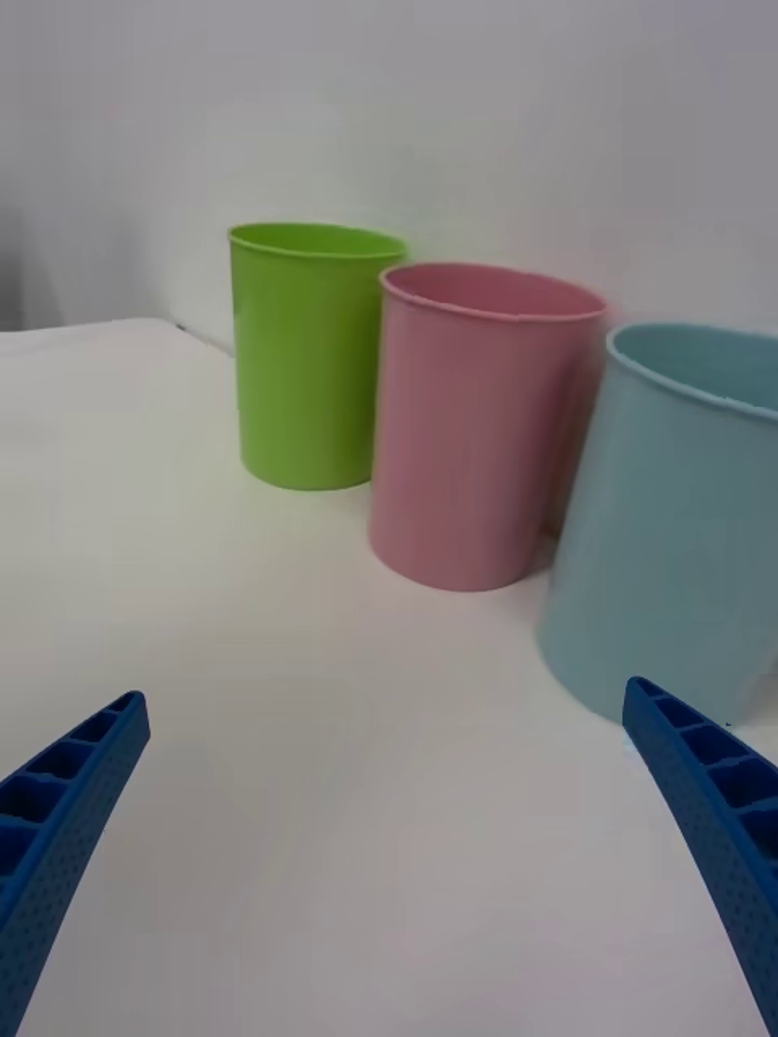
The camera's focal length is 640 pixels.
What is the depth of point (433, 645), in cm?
45.6
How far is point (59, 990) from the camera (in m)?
0.260
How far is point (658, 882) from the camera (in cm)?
32.2
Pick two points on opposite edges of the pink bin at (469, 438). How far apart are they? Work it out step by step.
True size ≈ 26.5 cm
Edges: (478, 589), (495, 267)
Apparent size = √((495 - 478)² + (589 - 267)²) = 322 px
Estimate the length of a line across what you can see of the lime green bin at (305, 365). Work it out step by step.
True size ≈ 26.7 cm
Edges: (317, 224), (317, 490)
Apparent size = 490 - 224 = 266 px
